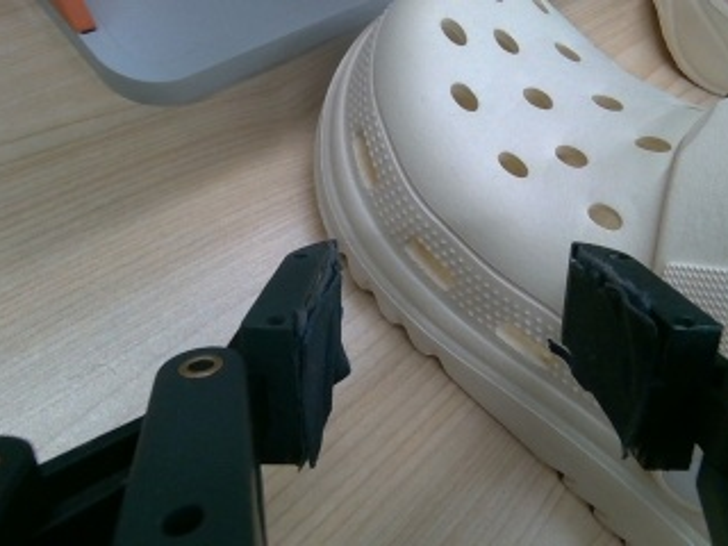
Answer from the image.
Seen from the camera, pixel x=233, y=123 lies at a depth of 8 in.
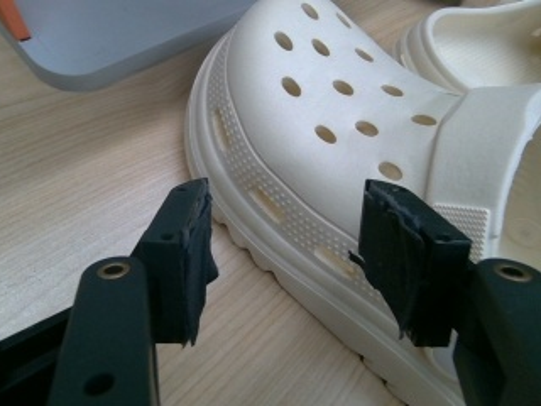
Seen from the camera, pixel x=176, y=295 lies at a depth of 3 in.
